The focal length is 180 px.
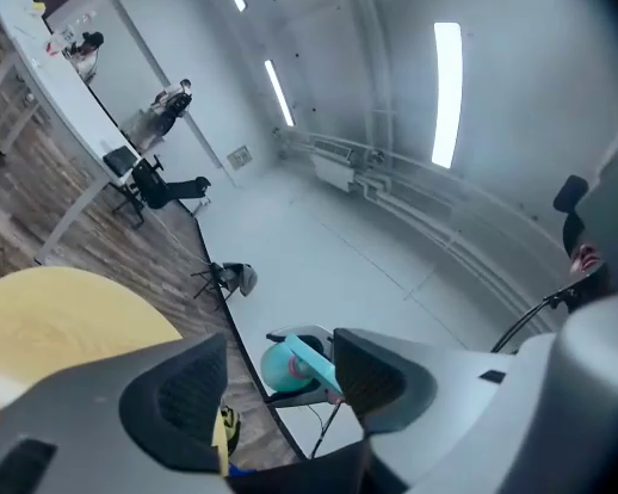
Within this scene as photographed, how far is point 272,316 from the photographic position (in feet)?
8.506

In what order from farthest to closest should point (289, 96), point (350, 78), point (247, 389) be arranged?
point (289, 96)
point (350, 78)
point (247, 389)

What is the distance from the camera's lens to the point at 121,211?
147.8cm

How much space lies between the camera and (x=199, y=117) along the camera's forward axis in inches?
122.49

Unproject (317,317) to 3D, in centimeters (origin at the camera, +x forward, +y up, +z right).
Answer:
(246.4, -99.8, 14.0)

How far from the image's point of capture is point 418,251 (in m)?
2.642

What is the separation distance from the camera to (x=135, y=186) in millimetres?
1585

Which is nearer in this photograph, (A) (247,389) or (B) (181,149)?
(A) (247,389)

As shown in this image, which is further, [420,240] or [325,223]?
[325,223]

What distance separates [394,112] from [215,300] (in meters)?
4.023

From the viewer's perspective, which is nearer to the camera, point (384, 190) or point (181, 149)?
point (384, 190)

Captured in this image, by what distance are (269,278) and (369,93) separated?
3263 mm

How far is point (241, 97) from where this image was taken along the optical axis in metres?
3.398

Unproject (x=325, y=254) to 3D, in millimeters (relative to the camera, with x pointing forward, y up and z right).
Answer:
(2992, -128, 268)

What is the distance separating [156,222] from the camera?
230.2 cm

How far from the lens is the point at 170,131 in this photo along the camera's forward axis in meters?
2.856

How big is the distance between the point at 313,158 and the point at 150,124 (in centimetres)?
331.3

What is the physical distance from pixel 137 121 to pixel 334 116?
3.942m

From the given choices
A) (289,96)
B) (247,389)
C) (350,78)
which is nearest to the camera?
(247,389)

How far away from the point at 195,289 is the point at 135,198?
155.0cm

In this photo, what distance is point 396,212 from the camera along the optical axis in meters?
2.608

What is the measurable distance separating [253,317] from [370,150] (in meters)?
3.254

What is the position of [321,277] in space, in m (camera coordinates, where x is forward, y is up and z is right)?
(2.793, -0.472, 0.198)
